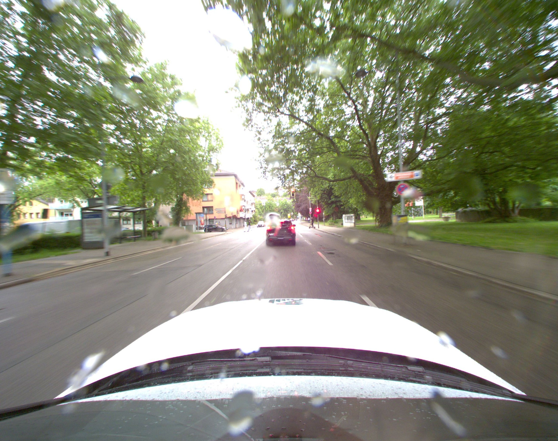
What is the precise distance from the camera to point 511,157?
14586 millimetres

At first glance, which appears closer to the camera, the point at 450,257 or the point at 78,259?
the point at 450,257

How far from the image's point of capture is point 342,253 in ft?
30.2

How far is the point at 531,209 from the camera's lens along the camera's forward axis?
21.6 m

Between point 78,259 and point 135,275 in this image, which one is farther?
point 78,259

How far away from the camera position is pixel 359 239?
14256mm

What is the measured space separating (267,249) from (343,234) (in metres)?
10.00

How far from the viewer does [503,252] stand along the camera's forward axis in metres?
7.26

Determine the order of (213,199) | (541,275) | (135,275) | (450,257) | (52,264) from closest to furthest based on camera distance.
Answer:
(541,275)
(135,275)
(450,257)
(52,264)
(213,199)

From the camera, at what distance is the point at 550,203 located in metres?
21.1

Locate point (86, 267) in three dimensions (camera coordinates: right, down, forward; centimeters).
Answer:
(-798, 192, 849)

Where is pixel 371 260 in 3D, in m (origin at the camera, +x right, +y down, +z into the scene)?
(3.32, 1.50, 7.78)

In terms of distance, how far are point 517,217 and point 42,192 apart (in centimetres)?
6571

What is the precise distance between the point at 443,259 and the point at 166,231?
27.1m

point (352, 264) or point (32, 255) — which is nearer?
point (352, 264)

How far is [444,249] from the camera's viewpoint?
8649 mm

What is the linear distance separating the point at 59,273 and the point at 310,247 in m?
10.3

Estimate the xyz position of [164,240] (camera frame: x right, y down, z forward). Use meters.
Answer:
(-10.38, 1.85, 18.30)

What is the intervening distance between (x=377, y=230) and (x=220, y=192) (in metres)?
35.3

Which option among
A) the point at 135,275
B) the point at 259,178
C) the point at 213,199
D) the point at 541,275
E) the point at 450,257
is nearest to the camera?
the point at 541,275

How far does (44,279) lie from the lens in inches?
271

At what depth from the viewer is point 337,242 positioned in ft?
44.9

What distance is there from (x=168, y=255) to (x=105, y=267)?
2.73m
